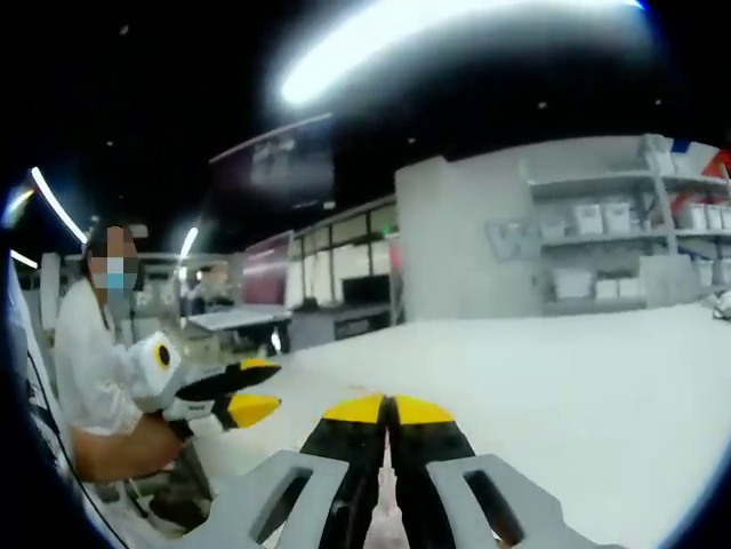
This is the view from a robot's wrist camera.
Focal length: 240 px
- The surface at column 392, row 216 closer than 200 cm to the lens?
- No.
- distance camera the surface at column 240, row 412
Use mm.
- Maybe 174 mm.
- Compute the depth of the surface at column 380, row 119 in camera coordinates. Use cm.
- Approximately 230 cm.
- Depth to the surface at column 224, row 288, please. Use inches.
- Close to 166 in.
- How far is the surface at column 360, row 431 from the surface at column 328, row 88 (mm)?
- Roughly 2633 mm in a straight line.
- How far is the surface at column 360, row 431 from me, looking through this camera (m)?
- Roughly 0.08 m from the viewpoint.
